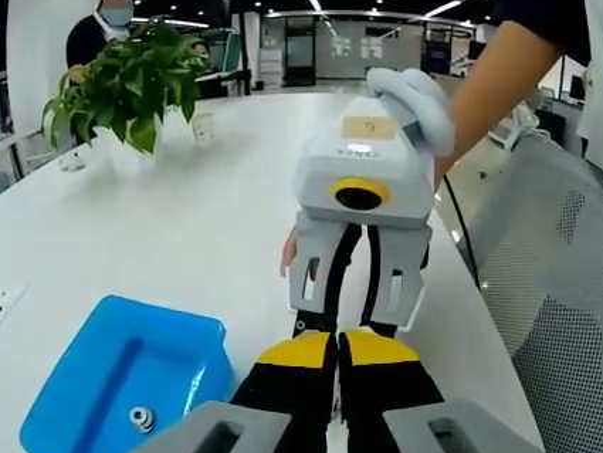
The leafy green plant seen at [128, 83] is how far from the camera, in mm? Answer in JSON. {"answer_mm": 431}
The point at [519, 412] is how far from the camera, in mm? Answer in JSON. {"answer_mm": 151}
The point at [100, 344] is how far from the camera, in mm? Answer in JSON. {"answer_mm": 198}
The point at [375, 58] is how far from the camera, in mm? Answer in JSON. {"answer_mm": 4681}
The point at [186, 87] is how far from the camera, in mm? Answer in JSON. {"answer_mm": 534}
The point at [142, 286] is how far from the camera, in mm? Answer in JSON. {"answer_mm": 307}
